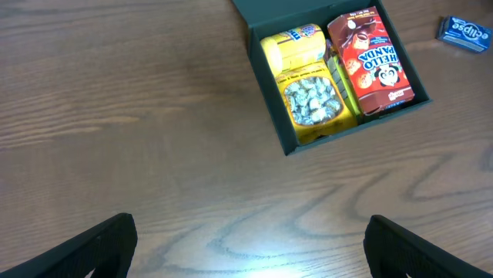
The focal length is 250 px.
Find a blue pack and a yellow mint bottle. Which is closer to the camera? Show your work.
Blue pack: at (461, 33), depth ≈ 42.0 cm
Yellow mint bottle: at (293, 47), depth ≈ 35.3 cm
Comparison: 35.3 < 42.0
Closer: yellow mint bottle
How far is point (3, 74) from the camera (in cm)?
40.8
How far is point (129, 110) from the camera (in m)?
0.402
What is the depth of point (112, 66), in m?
0.415
